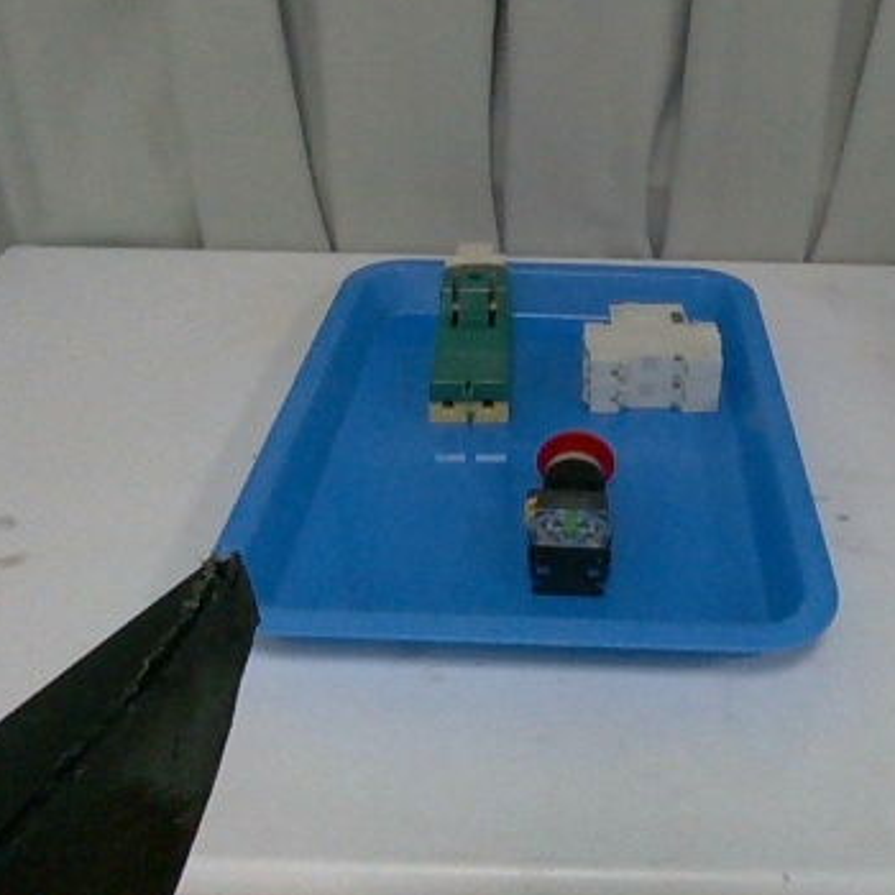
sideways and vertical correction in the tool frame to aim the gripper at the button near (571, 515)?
left by 0.2 cm, down by 22.1 cm

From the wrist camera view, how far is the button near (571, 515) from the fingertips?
approx 35.9 cm

